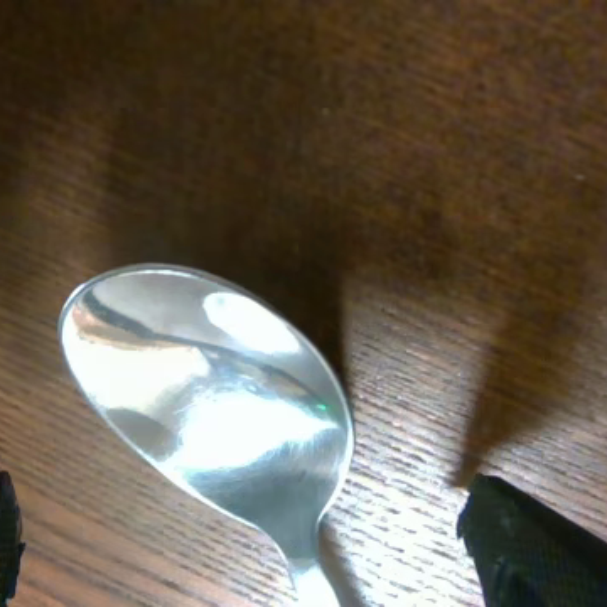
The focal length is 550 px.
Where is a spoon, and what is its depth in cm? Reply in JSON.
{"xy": [208, 381], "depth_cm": 10.1}
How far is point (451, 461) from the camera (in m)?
0.101
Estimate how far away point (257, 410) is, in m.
0.101
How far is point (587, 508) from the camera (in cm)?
9.9
